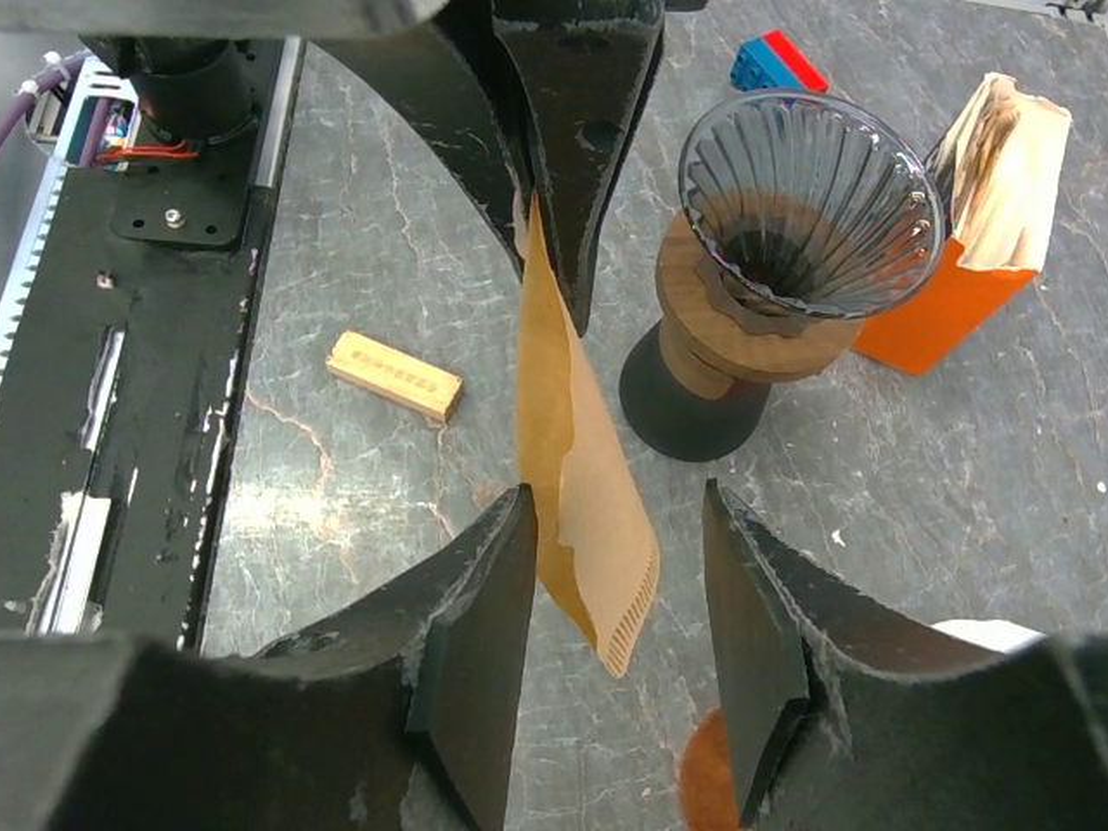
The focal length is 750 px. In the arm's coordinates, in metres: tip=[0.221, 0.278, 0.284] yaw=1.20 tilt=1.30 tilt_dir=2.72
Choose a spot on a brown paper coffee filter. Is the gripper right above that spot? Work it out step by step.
Brown paper coffee filter: at (596, 537)
Where the gripper would land: (610, 514)
Gap right in the picture ≈ -0.002 m
Gap up in the picture ≈ -0.005 m
Picture right, in the arm's axes = (cos(yaw), sin(yaw)) = (cos(1.20), sin(1.20)) = (0.362, 0.932)
Picture up, in the arm's axes = (-sin(yaw), cos(yaw)) = (-0.932, 0.362)
Move = gap right * picture right + gap up * picture up = -0.002 * (0.362, 0.932) + (-0.005) * (-0.932, 0.362) = (0.004, -0.004) m
New position = tip + move = (0.221, 0.278) + (0.004, -0.004) = (0.225, 0.274) m
Distance to move = sqrt(0.004^2 + (-0.004)^2) = 0.006 m
Lined up (within 0.02 m)? 0.006 < 0.02, so yes
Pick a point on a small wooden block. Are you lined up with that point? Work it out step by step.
Small wooden block: at (378, 367)
Where the gripper would land: (610, 514)
Gap right in the picture ≈ -0.091 m
Gap up in the picture ≈ 0.152 m
Picture right, in the arm's axes = (cos(yaw), sin(yaw)) = (cos(1.20), sin(1.20)) = (0.362, 0.932)
Picture up, in the arm's axes = (-sin(yaw), cos(yaw)) = (-0.932, 0.362)
Move = gap right * picture right + gap up * picture up = -0.091 * (0.362, 0.932) + 0.152 * (-0.932, 0.362) = (-0.175, -0.030) m
New position = tip + move = (0.221, 0.278) + (-0.175, -0.030) = (0.046, 0.248) m
Distance to move = sqrt((-0.175)^2 + (-0.030)^2) = 0.178 m
Lined up (within 0.02 m)? 0.178 >= 0.02, so no
